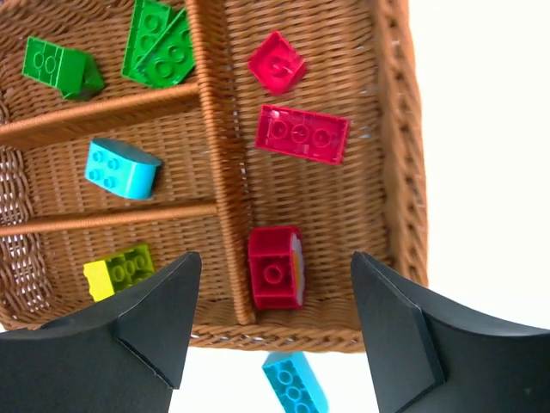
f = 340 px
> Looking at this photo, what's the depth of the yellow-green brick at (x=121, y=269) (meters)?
Roughly 0.282 m from the viewpoint.
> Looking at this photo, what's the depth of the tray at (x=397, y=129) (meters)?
Roughly 0.194 m from the viewpoint.
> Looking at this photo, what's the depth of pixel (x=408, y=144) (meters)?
Roughly 0.193 m from the viewpoint.
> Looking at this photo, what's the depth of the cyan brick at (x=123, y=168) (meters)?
Roughly 0.271 m from the viewpoint.
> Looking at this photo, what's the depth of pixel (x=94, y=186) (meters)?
Roughly 0.334 m from the viewpoint.
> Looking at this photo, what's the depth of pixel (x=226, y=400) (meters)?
Roughly 0.335 m from the viewpoint.
